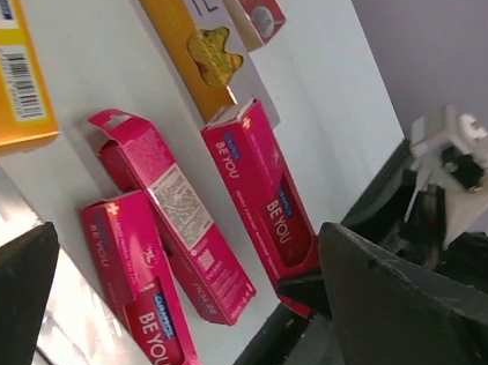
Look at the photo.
(1) Does the slanted pink carton at x=137, y=158 lie left or right of the jaws?
A) left
B) right
Solution: A)
(2) Tell me how far into the scene the slanted pink carton at x=137, y=158 sits, measured from the camera.
A) 17.0 centimeters
B) 30.0 centimeters
Solution: B)
